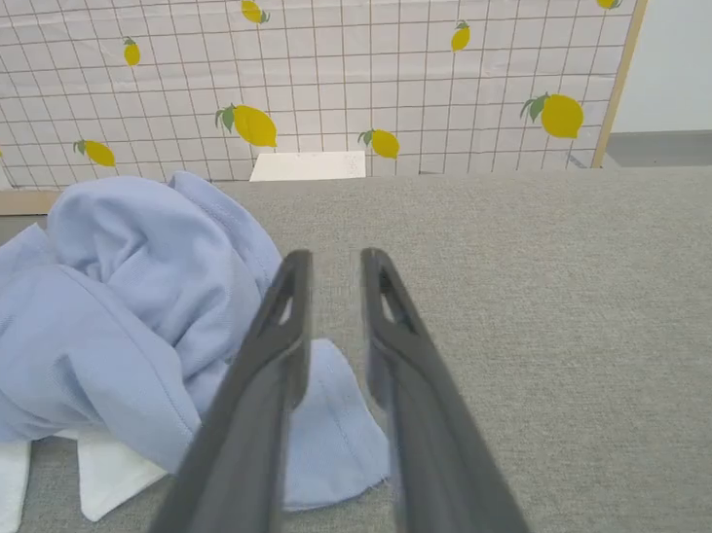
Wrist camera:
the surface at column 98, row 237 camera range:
26.1 centimetres
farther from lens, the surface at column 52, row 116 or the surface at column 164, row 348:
the surface at column 52, row 116
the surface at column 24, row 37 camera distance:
74.8 centimetres
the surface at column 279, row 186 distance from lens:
42.7 centimetres
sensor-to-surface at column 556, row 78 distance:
81.4 centimetres
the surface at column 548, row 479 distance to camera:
22.1 centimetres
